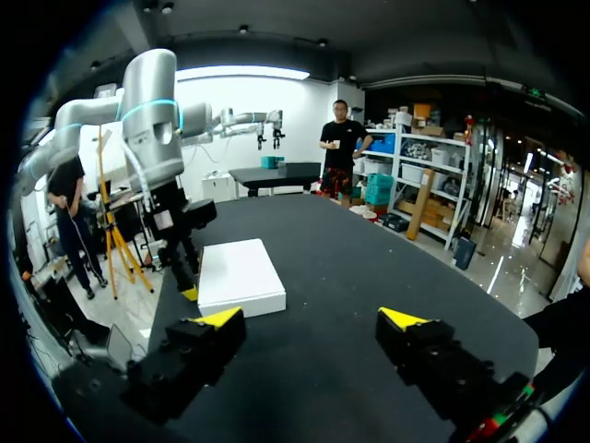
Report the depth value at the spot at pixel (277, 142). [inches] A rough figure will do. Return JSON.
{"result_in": 65}
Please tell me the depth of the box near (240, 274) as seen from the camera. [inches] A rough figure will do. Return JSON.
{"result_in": 13}
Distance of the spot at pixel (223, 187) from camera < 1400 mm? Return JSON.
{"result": false}
